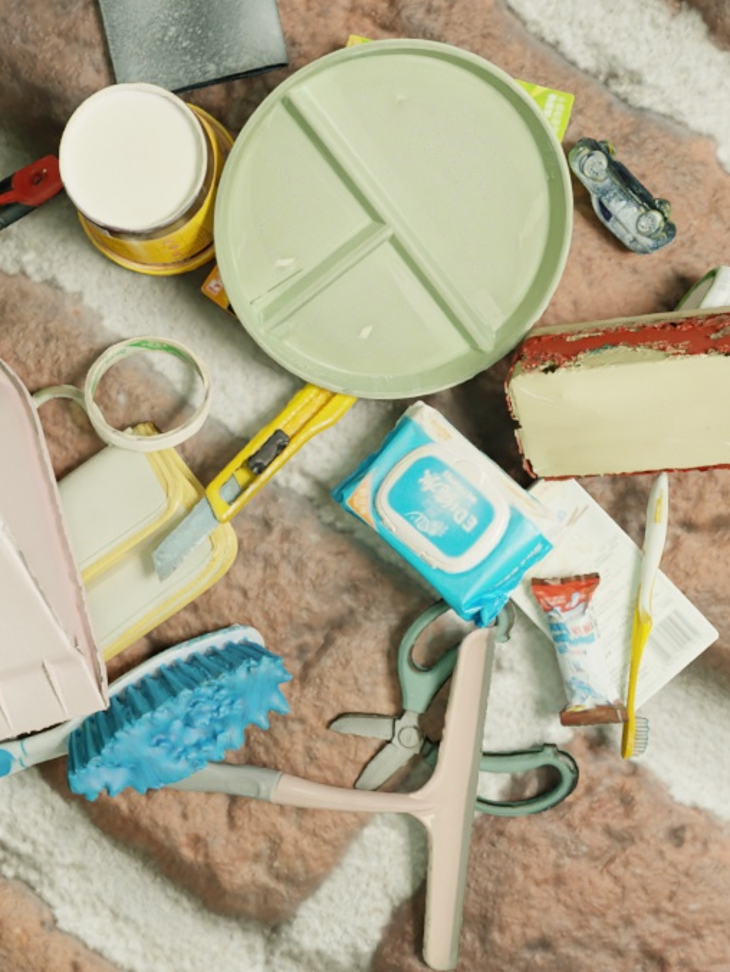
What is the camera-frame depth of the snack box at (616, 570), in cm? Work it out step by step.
Edges: (529, 488), (692, 661)
True span across the line of sight ≈ 16.0 cm
Span in pixels = sqrt((692 - 529)^2 + (661 - 488)^2) = 238 px
Focal length ≈ 1320 px
Distance from the camera = focal length * true span / span in pixels = 1320 * 16.0 / 238 = 88.7 cm
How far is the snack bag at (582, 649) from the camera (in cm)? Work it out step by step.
Edges: (563, 577), (592, 725)
True span across the line of sight ≈ 9.9 cm
Span in pixels = sqrt((592 - 563)^2 + (725 - 577)^2) = 151 px
Distance from the camera = focal length * true span / span in pixels = 1320 * 9.9 / 151 = 86.5 cm
